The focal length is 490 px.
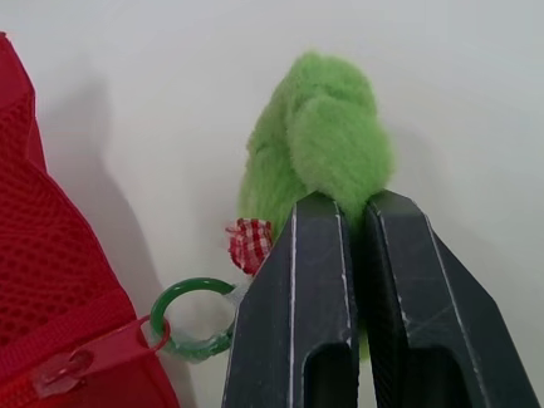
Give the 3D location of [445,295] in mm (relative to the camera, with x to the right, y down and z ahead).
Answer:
(23, 12, 63)

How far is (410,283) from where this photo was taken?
6.5 cm

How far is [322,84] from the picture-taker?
0.318 feet

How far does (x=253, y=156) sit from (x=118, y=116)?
11.1 cm

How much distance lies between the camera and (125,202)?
17.7 cm

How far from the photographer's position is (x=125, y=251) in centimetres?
16.1

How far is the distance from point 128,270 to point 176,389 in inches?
1.76

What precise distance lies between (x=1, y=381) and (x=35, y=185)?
0.223 ft

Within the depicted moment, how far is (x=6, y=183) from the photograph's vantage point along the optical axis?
0.17m

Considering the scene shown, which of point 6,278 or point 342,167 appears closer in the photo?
point 342,167

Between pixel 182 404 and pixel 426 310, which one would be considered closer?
pixel 426 310

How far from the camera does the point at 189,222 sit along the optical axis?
0.16m

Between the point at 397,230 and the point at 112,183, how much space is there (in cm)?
13.8

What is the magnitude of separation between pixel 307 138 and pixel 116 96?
155 millimetres

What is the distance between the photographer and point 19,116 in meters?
0.19

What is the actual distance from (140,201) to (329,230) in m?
0.12

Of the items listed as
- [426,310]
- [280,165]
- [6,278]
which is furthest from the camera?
[6,278]

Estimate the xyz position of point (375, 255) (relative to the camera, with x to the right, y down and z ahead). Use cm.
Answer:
(1.5, 0.8, 7.2)

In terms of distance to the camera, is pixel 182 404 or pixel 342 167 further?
pixel 182 404

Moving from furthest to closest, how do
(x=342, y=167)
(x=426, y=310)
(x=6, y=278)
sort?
(x=6, y=278), (x=342, y=167), (x=426, y=310)

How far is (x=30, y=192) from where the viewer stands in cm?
16.8

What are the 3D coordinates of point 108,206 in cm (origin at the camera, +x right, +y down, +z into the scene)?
(-5.9, 0.1, 17.9)

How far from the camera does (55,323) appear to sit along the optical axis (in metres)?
0.14
